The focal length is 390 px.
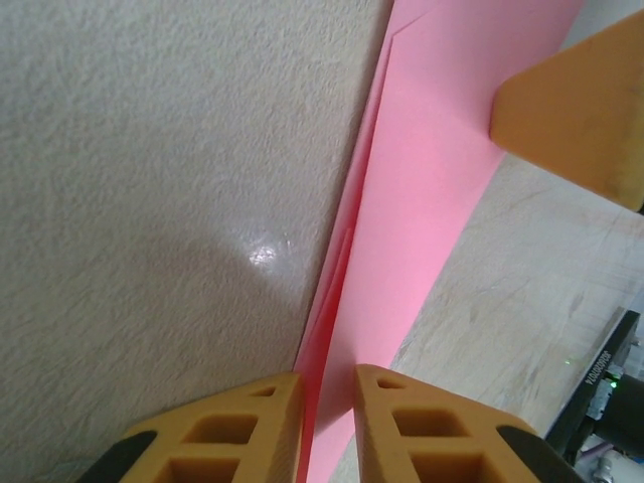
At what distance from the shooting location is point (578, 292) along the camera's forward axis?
245mm

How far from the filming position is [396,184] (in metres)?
0.093

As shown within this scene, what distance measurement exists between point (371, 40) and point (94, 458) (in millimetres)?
91

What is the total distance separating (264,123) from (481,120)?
69 millimetres

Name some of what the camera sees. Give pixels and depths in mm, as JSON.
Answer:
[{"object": "paper", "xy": [433, 201], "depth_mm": 105}]

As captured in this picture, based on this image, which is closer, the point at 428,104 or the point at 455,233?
the point at 428,104

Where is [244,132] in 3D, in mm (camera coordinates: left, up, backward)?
(12, 18, -66)

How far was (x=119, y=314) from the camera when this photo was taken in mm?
61

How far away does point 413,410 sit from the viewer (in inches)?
2.79

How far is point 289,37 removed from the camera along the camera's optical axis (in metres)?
0.066

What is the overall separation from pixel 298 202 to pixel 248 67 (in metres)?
0.026

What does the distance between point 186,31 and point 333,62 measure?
0.028m

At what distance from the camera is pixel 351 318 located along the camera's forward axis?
9.5cm

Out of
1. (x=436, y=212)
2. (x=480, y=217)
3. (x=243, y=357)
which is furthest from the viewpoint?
(x=480, y=217)

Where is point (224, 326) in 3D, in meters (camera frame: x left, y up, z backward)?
(0.018, -0.017, -0.074)

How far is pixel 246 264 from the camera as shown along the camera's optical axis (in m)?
0.073

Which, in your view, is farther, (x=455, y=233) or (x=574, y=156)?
(x=455, y=233)

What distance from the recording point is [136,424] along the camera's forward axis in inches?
2.63
